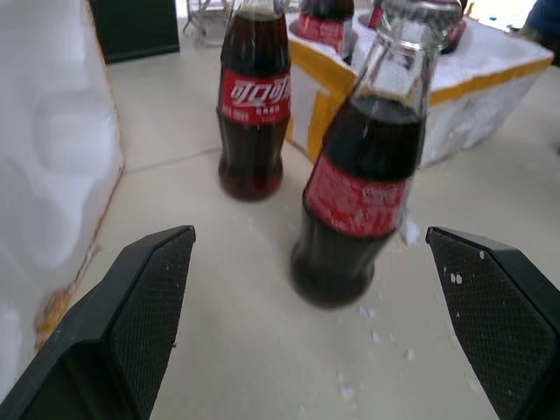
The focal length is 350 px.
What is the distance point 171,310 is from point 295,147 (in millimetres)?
294

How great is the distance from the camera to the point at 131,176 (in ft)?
1.000

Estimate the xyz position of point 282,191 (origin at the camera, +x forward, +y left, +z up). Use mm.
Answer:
(310, -2, 17)

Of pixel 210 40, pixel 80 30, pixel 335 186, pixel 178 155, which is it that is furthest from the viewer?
pixel 210 40

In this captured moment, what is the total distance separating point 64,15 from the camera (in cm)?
22.2

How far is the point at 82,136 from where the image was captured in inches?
9.79

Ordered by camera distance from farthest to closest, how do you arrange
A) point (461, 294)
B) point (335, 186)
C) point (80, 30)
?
point (80, 30) → point (335, 186) → point (461, 294)

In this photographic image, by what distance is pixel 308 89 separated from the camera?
0.990 feet

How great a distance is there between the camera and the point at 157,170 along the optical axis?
0.315 metres

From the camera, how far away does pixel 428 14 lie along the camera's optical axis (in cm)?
12.6

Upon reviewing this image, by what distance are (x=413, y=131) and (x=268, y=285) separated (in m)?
0.137

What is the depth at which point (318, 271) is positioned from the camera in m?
0.221

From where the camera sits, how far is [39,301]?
0.651ft

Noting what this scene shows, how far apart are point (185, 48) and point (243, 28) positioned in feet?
1.160

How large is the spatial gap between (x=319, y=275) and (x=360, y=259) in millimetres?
33

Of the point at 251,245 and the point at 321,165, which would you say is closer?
the point at 321,165

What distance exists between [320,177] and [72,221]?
170mm

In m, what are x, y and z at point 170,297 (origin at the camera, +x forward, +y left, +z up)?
(0.082, 0.026, -0.021)

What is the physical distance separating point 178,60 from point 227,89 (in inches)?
11.78

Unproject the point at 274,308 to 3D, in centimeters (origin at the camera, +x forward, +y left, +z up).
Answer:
(22.5, 0.4, -6.4)

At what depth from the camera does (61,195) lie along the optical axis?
0.721ft

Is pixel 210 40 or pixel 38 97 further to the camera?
pixel 210 40
